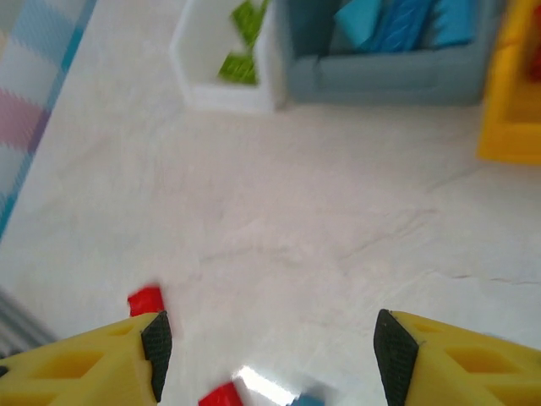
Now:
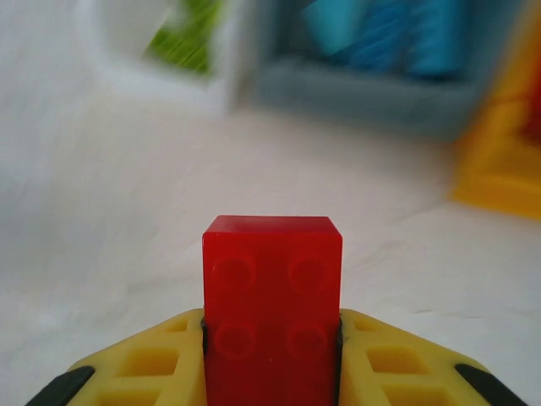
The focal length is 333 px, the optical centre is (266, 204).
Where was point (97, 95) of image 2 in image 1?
[187, 116]
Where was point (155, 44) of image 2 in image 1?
[223, 70]
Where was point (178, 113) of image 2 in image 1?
[242, 120]
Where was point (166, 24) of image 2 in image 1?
[231, 54]
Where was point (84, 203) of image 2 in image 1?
[175, 196]
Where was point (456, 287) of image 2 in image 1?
[503, 251]
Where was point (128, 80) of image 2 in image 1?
[202, 99]
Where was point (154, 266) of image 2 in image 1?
[221, 242]
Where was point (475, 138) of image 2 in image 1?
[492, 91]
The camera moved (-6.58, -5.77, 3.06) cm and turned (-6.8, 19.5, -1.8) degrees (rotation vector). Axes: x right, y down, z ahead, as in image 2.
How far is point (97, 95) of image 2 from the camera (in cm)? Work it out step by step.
Same point in image 1: (187, 116)
Lens distortion: small
With the camera's turn undone = (187, 116) rotated by (6.8, -19.5, 1.8) degrees = (48, 48)
Parallax in x = 48 − 97 = -49 px
Pixels from centre = 48 − 266 = -218 px
Depth = (focal length × move right − pixels from centre × move ahead) ÷ parallax = (333 × (-6.58) − (-218) × 3.06) ÷ (-49) = (-2191.14 − (-667.08)) ÷ (-49) = -1524.06 ÷ (-49) = 31.1 cm
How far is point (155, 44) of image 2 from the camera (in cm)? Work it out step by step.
Same point in image 1: (223, 70)
Lens distortion: small
With the camera's turn undone = (223, 70) rotated by (6.8, -19.5, 1.8) degrees = (96, -1)
Parallax in x = 96 − 155 = -59 px
Pixels from centre = 96 − 266 = -170 px
Depth = (focal length × move right − pixels from centre × move ahead) ÷ parallax = (333 × (-6.58) − (-170) × 3.06) ÷ (-59) = (-2191.14 − (-520.2)) ÷ (-59) = -1670.94 ÷ (-59) = 28.3 cm
